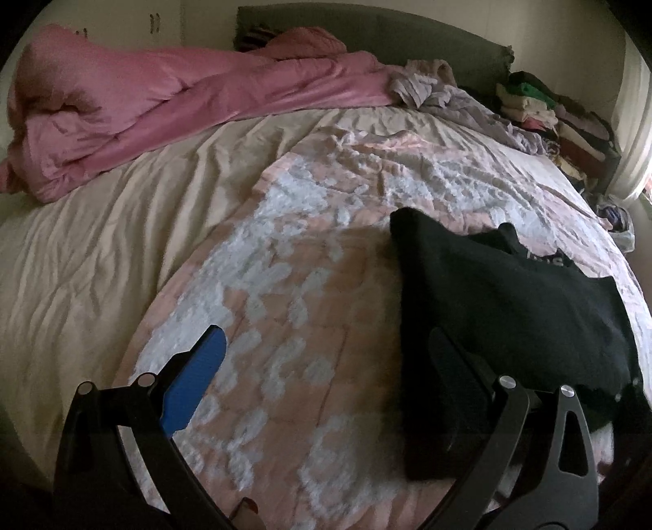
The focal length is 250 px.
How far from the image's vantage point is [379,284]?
0.206 m

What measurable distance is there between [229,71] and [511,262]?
2.677 ft

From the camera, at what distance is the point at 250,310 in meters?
0.185

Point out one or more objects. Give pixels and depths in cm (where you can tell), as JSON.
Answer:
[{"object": "bunched pink duvet", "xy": [163, 109], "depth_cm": 42.1}, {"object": "green headboard", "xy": [408, 37]}, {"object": "black garment", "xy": [509, 294], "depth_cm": 17.1}]

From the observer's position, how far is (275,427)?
0.416 feet

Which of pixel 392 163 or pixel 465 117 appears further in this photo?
pixel 465 117

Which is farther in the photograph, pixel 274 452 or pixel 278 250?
pixel 278 250

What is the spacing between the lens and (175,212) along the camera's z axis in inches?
10.21

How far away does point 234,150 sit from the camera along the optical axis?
399 millimetres

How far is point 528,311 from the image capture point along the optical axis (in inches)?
6.46

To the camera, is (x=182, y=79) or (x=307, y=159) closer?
(x=307, y=159)

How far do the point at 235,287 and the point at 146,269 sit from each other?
4.02 inches

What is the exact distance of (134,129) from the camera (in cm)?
38.6

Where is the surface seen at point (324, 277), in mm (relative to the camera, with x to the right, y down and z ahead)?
(-1, 14, 207)

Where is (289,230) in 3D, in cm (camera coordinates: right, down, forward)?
(-3.4, -2.8, 23.6)

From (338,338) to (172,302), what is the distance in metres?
0.135

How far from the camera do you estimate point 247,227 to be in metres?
0.231
